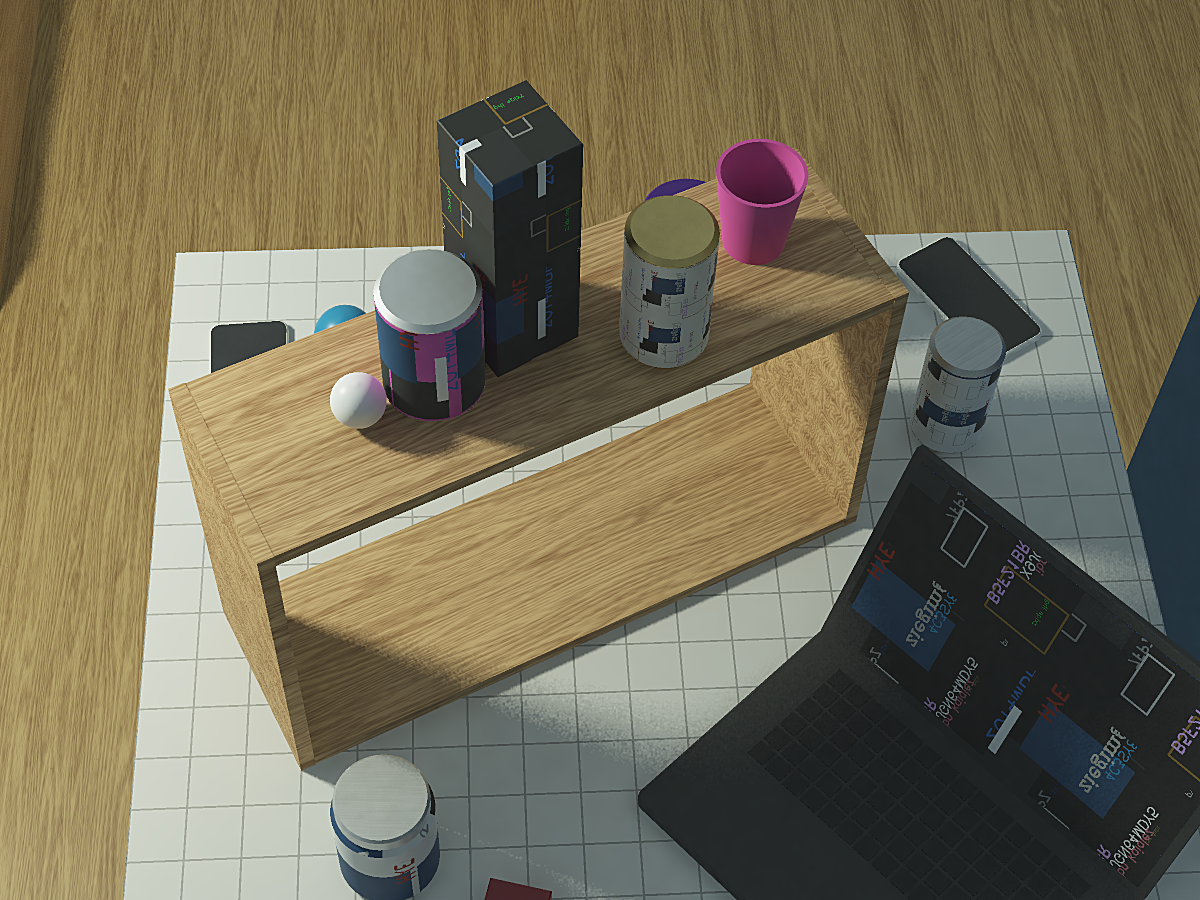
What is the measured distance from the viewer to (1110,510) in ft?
5.969

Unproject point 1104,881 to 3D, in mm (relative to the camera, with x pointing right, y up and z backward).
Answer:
(394, -337, -1606)

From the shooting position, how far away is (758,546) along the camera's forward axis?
1774 millimetres

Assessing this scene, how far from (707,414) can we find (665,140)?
126.7cm

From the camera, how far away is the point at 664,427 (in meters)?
1.844

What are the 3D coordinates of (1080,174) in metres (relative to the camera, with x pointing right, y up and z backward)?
(0.708, 0.406, -3.028)

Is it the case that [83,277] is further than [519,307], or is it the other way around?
[83,277]

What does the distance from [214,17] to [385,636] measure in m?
1.725

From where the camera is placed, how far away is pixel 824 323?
1528mm

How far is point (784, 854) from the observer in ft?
5.289

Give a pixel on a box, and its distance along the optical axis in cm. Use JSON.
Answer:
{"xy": [515, 219], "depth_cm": 136.3}

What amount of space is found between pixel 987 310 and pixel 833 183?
3.612 feet

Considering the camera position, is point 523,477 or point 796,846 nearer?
point 796,846

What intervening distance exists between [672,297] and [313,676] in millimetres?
486

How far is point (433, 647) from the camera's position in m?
1.710

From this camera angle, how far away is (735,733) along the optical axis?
5.484ft

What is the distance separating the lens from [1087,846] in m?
1.614

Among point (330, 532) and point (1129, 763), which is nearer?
point (330, 532)
